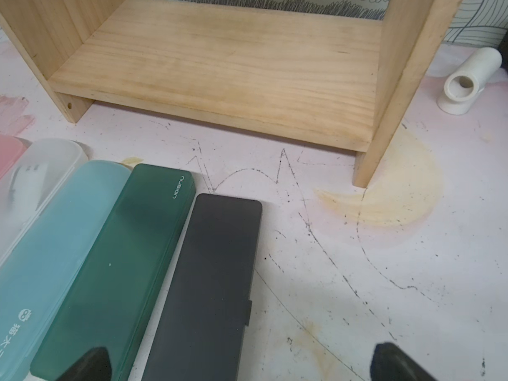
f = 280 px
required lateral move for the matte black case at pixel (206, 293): left
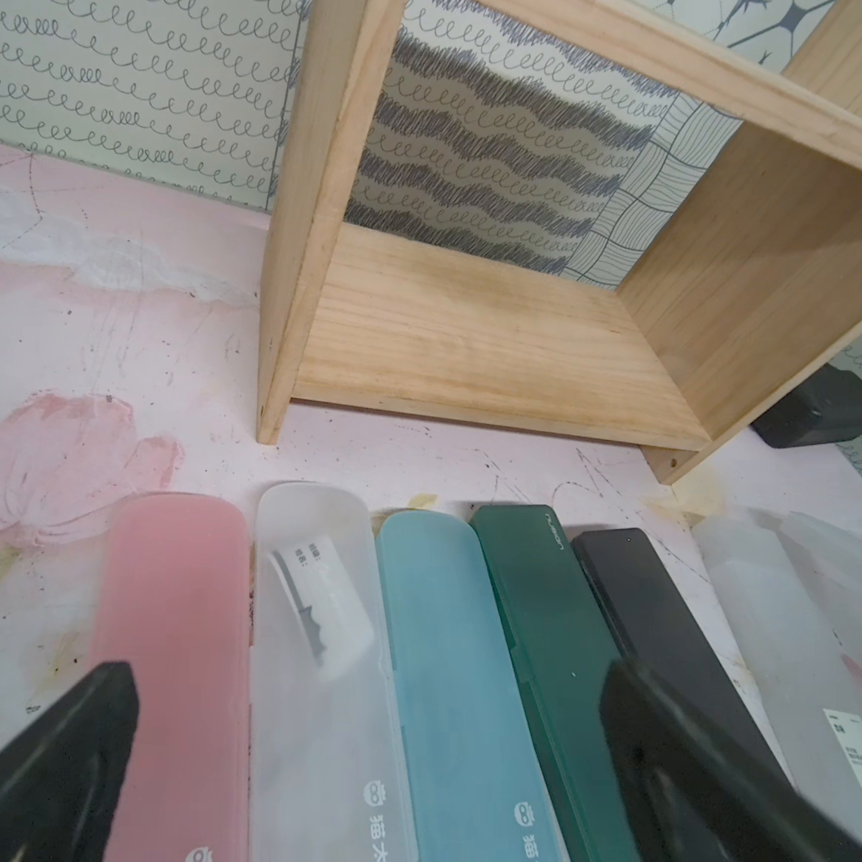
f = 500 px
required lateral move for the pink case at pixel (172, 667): left
